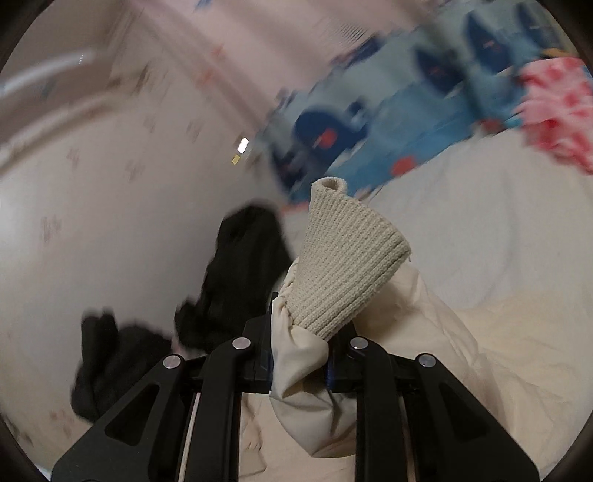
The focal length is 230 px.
Q: Distance of the spot at (353, 135) from the lens? Answer in a sentence.
A: The depth is 74.2 centimetres.
Q: Which lies at the greater depth: the spot at (204, 188) or the spot at (310, 72)? Answer in a sentence.
A: The spot at (204, 188) lies farther out.
Q: Along the optical axis, what's the offset from the spot at (326, 403) to the spot at (177, 153)? Tell me briefly.
A: Estimated 106.3 centimetres.
